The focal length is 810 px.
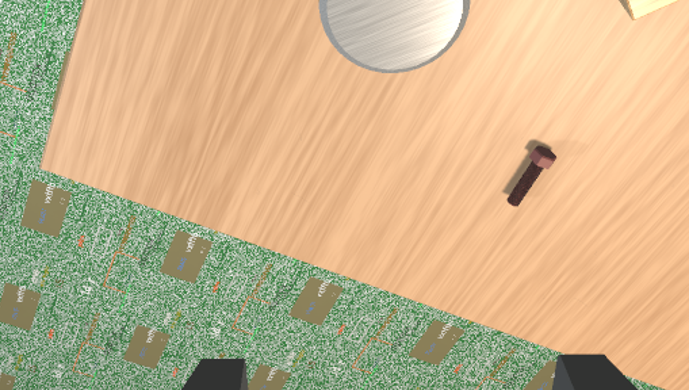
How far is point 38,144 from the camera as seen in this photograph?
145.5 centimetres

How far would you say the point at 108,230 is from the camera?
1.570m

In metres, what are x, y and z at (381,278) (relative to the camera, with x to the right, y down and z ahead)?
(0.029, 0.067, 0.643)

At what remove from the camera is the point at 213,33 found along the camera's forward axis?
523 mm

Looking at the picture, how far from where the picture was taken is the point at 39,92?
54.94 inches

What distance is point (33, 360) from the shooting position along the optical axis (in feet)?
5.851

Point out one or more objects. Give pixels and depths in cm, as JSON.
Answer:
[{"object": "bolt", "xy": [531, 174], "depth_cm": 57.1}]

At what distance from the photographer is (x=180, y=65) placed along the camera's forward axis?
53.6 centimetres

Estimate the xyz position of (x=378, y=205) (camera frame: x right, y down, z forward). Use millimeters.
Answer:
(25, 8, 601)

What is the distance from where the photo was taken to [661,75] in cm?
54.1

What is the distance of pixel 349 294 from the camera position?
5.456 feet
